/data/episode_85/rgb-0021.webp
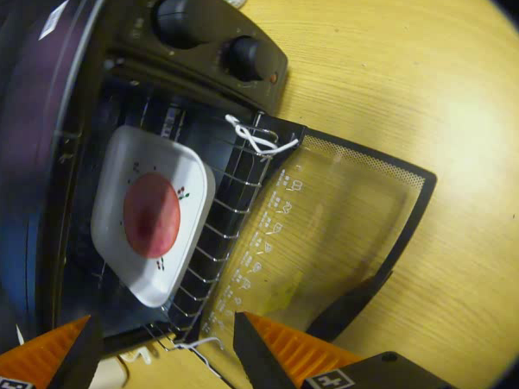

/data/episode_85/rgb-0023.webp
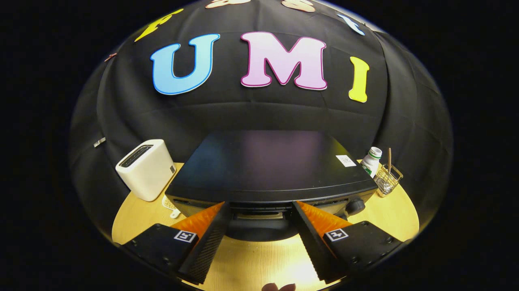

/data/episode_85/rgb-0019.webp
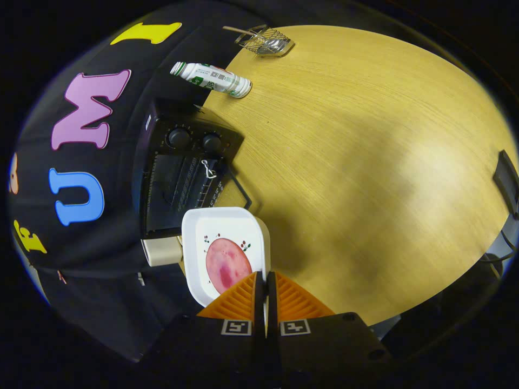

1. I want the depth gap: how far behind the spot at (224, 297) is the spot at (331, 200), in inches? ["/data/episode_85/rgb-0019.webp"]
6
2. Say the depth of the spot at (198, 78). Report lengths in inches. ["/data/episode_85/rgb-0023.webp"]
15
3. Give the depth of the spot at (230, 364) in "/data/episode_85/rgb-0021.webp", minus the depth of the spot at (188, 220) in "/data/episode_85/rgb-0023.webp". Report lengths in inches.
7
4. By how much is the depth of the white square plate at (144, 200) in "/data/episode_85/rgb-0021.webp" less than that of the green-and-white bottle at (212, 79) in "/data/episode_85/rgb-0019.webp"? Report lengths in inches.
2
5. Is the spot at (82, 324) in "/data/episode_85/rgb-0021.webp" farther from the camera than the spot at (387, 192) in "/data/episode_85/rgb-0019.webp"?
No
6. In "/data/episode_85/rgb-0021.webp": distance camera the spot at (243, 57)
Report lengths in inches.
7
